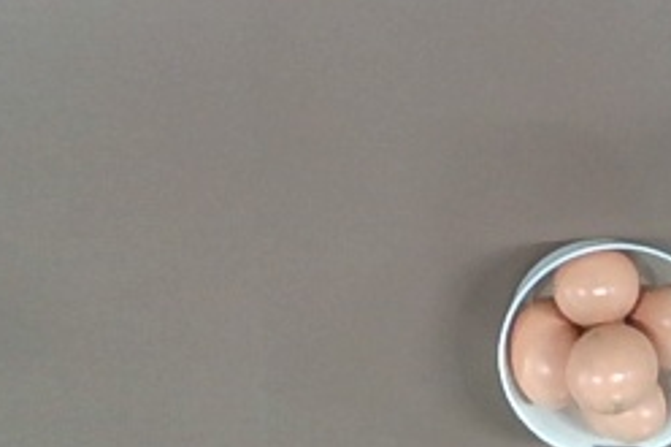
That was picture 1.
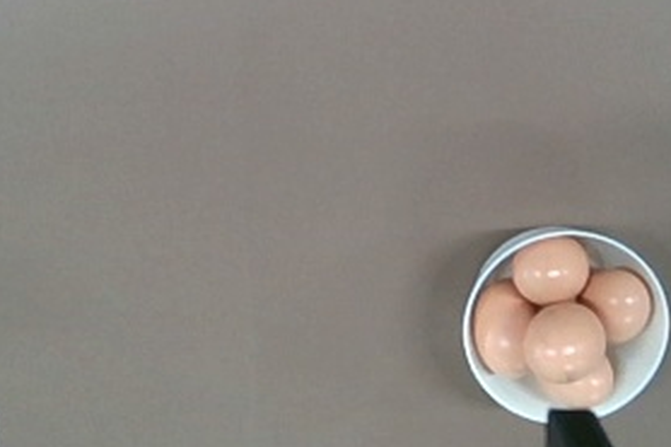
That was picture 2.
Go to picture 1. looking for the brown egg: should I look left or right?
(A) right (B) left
(A)
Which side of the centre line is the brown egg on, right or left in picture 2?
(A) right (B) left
(A)
